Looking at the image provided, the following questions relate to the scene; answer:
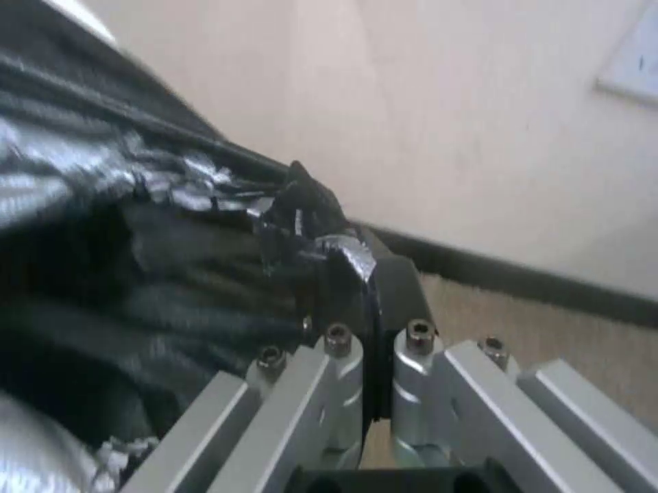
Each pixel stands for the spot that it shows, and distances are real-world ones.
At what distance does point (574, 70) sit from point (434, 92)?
151 millimetres

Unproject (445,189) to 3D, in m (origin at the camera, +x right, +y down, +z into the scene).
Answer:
(0.174, -0.067, 0.506)

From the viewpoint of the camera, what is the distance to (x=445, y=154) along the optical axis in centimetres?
46.7

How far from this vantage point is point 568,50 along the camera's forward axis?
0.36m

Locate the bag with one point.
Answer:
(138,274)

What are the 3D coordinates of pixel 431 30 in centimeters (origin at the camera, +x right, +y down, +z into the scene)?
(11.1, -18.2, 36.9)

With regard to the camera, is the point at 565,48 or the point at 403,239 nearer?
the point at 565,48

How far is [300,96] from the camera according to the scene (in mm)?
445

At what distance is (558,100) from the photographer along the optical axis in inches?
15.59

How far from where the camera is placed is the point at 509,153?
44.9cm

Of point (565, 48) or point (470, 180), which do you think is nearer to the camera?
point (565, 48)

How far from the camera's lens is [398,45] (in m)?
0.39

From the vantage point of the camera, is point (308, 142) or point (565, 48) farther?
point (308, 142)

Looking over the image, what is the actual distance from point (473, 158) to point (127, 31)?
0.48 metres

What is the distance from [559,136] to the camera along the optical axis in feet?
1.39

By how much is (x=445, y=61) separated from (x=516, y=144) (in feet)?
0.45

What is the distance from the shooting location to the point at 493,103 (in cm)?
41.0

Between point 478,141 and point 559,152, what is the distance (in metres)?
0.11
